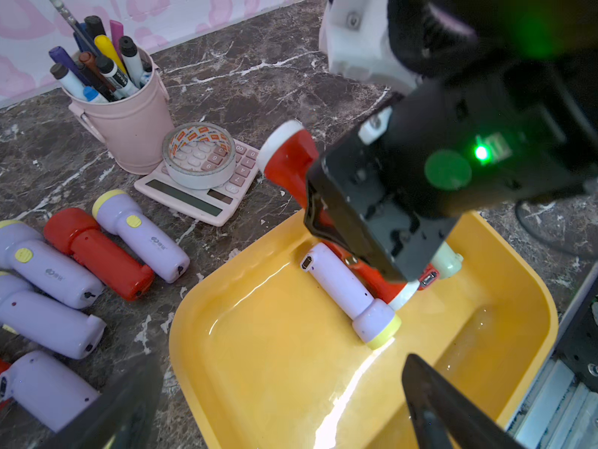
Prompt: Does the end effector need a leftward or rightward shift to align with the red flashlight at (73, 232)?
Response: Easy: left.

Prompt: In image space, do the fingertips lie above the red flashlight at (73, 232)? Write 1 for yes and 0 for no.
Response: 0.

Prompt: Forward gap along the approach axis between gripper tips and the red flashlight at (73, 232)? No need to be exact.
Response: 18 centimetres more.

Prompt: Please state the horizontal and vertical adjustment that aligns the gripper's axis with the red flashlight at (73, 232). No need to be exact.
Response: Shift 23 centimetres to the left and 4 centimetres down.

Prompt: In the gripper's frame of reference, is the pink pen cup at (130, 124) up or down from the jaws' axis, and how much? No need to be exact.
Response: The gripper's vertical error to the pink pen cup at (130, 124), expressed in its own frame, is 5 centimetres up.

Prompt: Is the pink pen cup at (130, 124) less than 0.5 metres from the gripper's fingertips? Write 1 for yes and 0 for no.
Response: 1

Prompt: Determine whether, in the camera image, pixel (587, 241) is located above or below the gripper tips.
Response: In the camera image, pixel (587, 241) is above the gripper tips.

